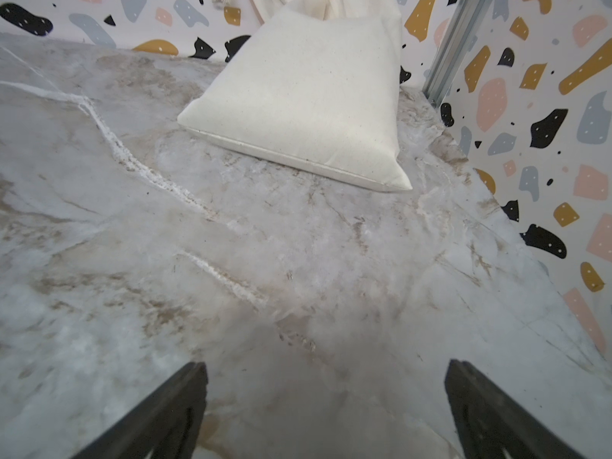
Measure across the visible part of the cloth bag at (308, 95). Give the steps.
Actual size ≈ 15.1 cm
Endpoints: (202, 95), (397, 95)
Apparent size = 397 − 202 = 195 px
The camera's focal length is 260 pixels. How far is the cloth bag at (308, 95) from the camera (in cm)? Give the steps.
Distance = focal length × actual size ÷ apparent size = 260 × 15.1 ÷ 195 = 20.1 cm
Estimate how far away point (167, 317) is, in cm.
14.9
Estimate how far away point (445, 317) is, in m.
0.18
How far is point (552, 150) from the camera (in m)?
0.29
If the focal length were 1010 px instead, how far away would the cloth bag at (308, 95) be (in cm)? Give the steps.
Distance = focal length × actual size ÷ apparent size = 1010 × 15.1 ÷ 195 = 78.2 cm
